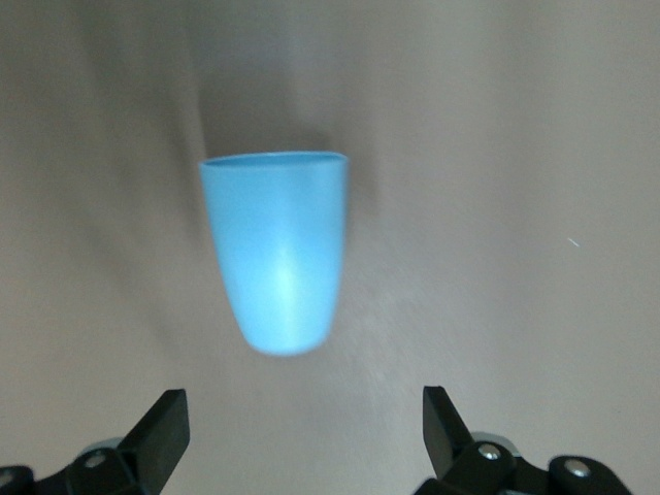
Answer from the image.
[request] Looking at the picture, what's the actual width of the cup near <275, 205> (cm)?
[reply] 6.5 cm.
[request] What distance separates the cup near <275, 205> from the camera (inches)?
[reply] 7.0 in.
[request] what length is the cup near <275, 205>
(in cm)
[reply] 11.2 cm.
